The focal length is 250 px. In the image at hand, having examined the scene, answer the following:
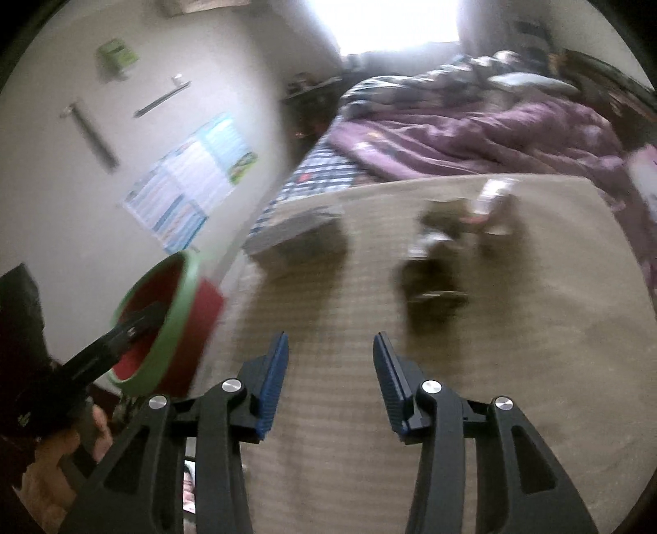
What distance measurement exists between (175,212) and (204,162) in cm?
44.0

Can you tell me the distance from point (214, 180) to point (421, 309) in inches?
72.40

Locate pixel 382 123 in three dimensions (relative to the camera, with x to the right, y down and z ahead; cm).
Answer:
(28.4, -83.4, 116.7)

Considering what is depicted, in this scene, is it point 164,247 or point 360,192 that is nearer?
point 360,192

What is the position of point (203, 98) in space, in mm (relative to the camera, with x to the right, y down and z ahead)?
(-944, -1331, 1361)

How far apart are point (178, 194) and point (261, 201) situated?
802 mm

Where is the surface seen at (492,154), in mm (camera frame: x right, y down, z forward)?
(575, -431, 678)

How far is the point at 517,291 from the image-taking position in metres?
0.177

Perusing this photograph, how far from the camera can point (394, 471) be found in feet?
0.446

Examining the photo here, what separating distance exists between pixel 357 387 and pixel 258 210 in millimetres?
2037

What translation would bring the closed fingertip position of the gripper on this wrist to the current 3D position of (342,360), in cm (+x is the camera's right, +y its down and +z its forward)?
(1.0, 3.5, 7.8)

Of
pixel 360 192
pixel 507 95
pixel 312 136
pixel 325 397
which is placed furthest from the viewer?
pixel 312 136

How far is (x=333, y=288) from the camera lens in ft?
0.848

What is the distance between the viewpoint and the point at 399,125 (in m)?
1.084

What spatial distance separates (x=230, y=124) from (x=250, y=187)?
0.576 meters

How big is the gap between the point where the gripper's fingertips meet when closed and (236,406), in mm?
68

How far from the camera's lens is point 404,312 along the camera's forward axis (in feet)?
0.696

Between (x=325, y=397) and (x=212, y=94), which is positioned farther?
(x=212, y=94)

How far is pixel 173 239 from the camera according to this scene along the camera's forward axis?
53.52 inches

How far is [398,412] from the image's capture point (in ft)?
0.237

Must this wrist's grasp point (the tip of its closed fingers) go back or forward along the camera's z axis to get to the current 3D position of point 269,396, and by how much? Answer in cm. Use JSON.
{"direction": "back", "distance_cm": 5.2}

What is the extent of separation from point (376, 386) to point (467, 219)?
0.170m

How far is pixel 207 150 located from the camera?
149.8 cm

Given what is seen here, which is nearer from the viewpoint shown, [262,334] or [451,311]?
[451,311]

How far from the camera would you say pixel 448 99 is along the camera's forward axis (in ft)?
3.326

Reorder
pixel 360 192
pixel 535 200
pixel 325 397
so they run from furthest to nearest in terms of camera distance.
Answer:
pixel 360 192 → pixel 535 200 → pixel 325 397

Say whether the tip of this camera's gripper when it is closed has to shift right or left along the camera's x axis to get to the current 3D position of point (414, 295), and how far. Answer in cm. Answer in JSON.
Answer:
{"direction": "right", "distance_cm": 6.1}
